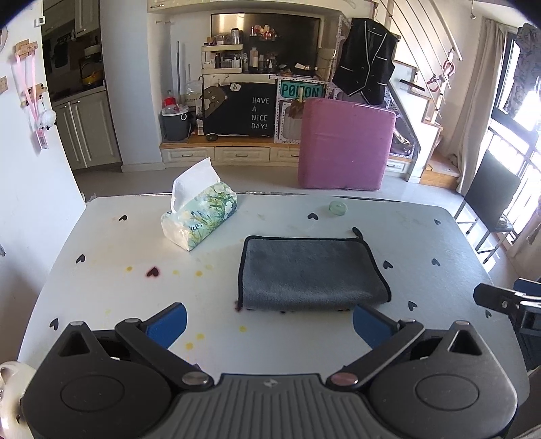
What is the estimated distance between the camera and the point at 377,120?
5.383 feet

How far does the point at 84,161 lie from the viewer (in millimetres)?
1962

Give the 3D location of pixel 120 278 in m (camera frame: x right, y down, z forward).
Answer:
(-0.317, 0.069, 0.466)

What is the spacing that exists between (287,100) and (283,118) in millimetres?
159

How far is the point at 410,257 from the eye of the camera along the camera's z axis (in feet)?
1.829

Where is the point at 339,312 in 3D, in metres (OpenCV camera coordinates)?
(0.133, 0.125, 0.453)

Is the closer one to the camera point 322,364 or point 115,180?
point 322,364

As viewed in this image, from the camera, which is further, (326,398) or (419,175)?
(419,175)

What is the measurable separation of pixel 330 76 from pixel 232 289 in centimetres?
186.4

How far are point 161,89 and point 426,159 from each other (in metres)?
2.614

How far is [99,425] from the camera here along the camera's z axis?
0.036 metres

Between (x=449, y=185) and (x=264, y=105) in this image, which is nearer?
(x=264, y=105)

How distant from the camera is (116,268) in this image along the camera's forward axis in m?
0.482

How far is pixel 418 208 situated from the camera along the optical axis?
70.6 centimetres

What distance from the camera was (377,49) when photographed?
52.16 inches

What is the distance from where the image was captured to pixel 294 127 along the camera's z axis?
1.904 meters

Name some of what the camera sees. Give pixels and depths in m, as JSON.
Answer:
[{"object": "grey towel", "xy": [309, 272], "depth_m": 0.502}, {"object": "tissue pack", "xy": [199, 216], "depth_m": 0.515}, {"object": "small green round lid", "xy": [337, 208], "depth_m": 0.652}, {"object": "white table", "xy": [101, 270], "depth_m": 0.472}]

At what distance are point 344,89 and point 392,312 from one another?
5.958 feet
